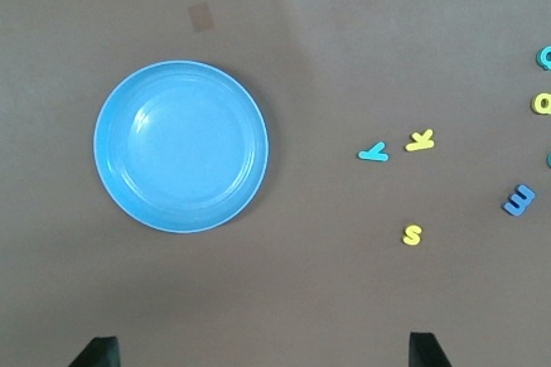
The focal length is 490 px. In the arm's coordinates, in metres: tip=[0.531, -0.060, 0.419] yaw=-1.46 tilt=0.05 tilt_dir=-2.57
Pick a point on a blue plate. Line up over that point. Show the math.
Blue plate: pixel (180, 131)
Where the gripper would land: (281, 164)
Error right in the picture ≈ -0.117 m
Error up in the picture ≈ 0.042 m
Picture right, in the arm's axes = (cos(yaw), sin(yaw)) = (cos(-1.46), sin(-1.46)) = (0.111, -0.994)
Picture up, in the arm's axes = (-sin(yaw), cos(yaw)) = (0.994, 0.111)
Move = error right · picture right + error up · picture up = -0.117 · (0.111, -0.994) + 0.042 · (0.994, 0.111) = (0.029, 0.121) m
Goal = tip + move = (0.531, -0.060) + (0.029, 0.121) = (0.560, 0.061) m
Length of the move = √(0.029² + 0.121²) = 0.124 m
Lined up before the move (within 0.02 m)? 0.124 ≥ 0.02, so no
